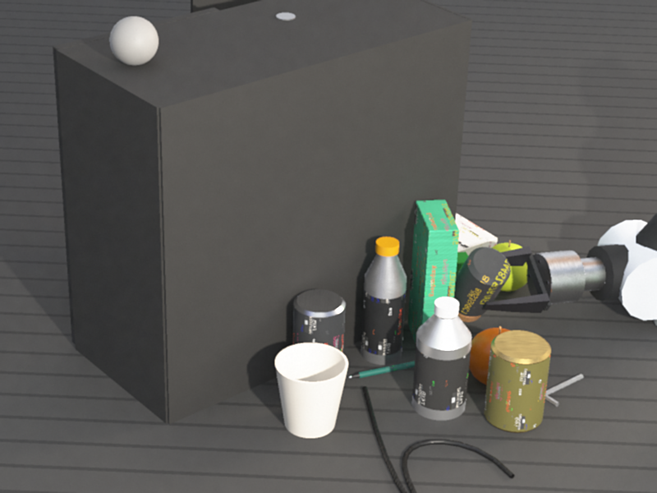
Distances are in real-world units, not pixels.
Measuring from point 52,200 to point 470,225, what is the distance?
670mm

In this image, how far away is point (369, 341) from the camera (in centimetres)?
192.2

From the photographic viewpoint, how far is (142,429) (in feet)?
5.87

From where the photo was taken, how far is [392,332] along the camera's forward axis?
1.91 m

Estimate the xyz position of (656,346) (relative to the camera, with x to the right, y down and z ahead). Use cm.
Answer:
(45.3, 13.8, 199.4)

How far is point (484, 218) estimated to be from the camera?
2.31 m

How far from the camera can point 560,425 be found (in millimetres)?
1825

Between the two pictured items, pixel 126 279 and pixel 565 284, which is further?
pixel 565 284

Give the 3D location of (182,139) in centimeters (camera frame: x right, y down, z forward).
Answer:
(-16.5, -12.1, 163.3)

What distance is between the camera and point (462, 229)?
222.4 centimetres

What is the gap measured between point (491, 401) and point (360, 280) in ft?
0.83

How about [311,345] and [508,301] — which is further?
[508,301]

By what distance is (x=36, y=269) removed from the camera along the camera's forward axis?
2.13m

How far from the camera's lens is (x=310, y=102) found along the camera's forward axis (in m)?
1.74

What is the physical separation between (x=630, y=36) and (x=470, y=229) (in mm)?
1028

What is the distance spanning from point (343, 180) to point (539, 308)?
340mm

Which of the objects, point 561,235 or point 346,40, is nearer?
point 346,40
